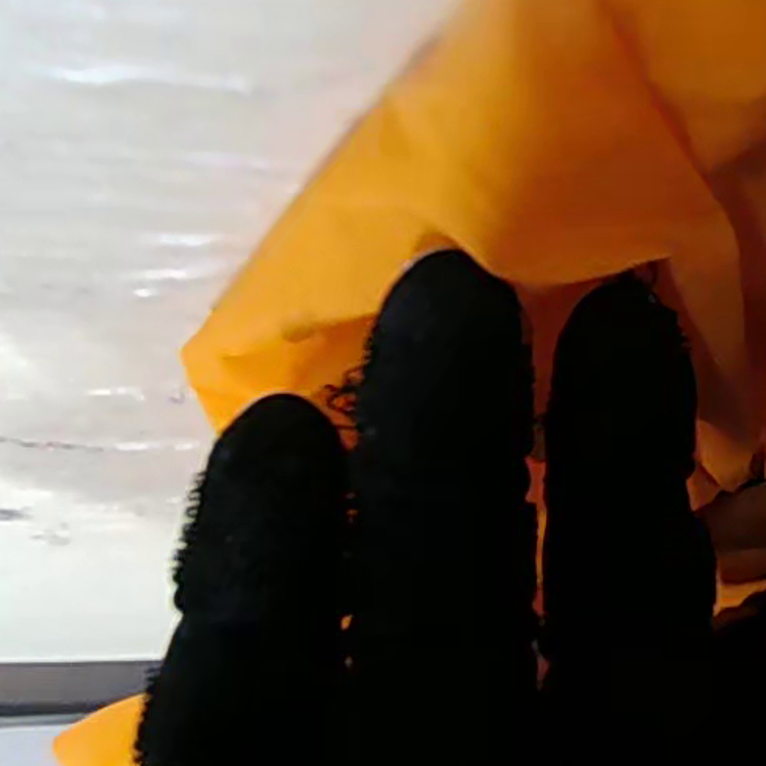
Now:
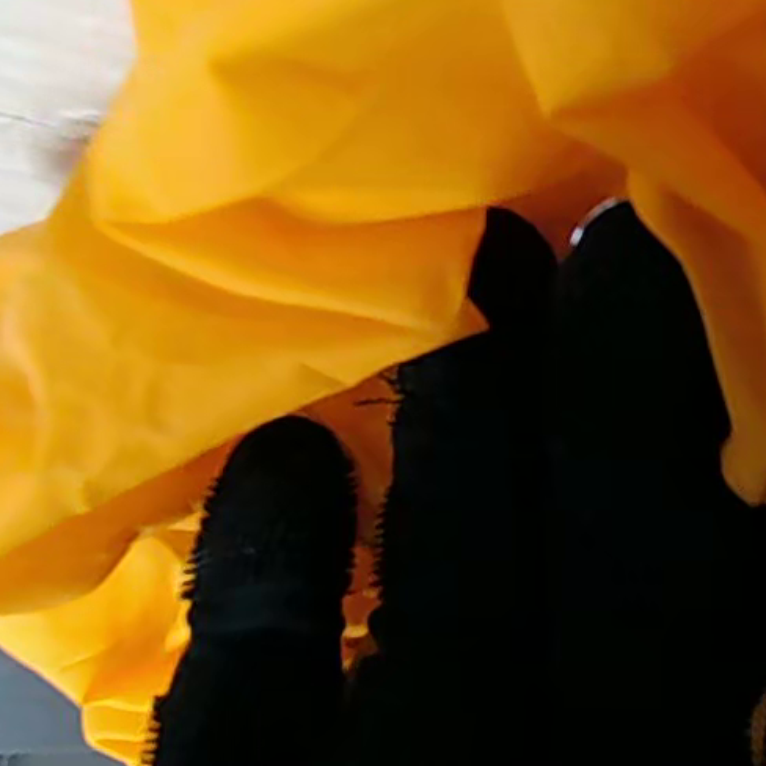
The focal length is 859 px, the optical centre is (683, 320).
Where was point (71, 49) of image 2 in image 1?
[95, 225]
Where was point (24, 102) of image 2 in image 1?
[81, 277]
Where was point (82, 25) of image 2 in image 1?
[92, 203]
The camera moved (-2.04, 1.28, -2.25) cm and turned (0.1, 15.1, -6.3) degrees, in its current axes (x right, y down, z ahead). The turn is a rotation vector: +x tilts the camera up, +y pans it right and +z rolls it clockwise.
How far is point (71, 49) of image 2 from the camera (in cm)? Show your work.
Same point in image 1: (95, 225)
Lens distortion: small
With the camera's turn undone = (95, 225) rotated by (-0.1, -15.1, 6.3) degrees = (-302, 106)
Disparity in x = -302 - 71 = -373 px
Pixels from centre = -302 - 683 = -985 px
Depth = (focal length × move right - pixels from centre × move ahead) / disparity = (859 × (-2.04) - (-985) × (-2.25)) / (-373) = (-1752.36 - 2216.25) / (-373) = -3968.61 / (-373) = 10.6 cm
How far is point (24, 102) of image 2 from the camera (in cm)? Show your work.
Same point in image 1: (81, 277)
Lens distortion: small
With the camera's turn undone = (81, 277) rotated by (-0.1, -15.1, 6.3) degrees = (-333, 168)
Disparity in x = -333 - 24 = -357 px
Pixels from centre = -333 - 683 = -1016 px
Depth = (focal length × move right - pixels from centre × move ahead) / disparity = (859 × (-2.04) - (-1016) × (-2.25)) / (-357) = (-1752.36 - 2286) / (-357) = -4038.36 / (-357) = 11.3 cm
